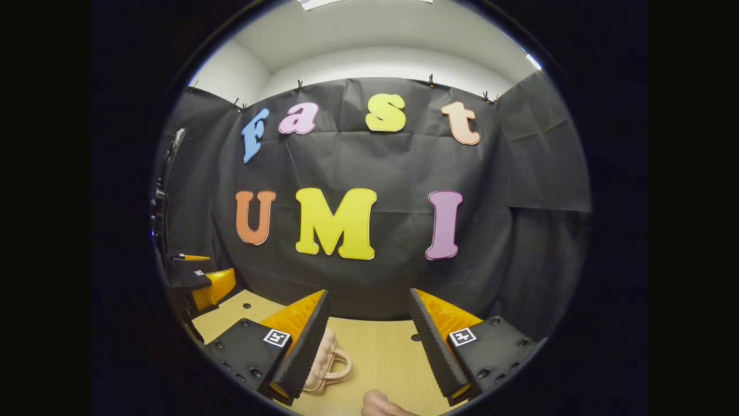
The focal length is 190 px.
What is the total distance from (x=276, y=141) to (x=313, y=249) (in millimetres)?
642

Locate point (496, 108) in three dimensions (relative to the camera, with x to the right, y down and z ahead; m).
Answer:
(0.775, -0.802, 0.732)

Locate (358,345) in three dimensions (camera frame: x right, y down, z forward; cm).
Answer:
(-3.6, 54.0, 61.3)

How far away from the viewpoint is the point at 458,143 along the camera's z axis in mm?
739

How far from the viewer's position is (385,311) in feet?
2.688

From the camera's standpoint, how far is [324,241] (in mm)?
785

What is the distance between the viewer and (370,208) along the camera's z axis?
77.1 centimetres

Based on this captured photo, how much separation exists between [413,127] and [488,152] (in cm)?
39.2

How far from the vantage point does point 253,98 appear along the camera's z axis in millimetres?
809

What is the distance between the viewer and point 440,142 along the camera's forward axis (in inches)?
29.28

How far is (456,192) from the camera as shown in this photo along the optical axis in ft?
2.428

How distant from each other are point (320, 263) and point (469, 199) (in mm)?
725

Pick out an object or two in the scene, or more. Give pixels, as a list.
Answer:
- suitcase [325, 363]

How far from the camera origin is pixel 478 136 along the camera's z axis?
732mm

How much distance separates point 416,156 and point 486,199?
0.404m
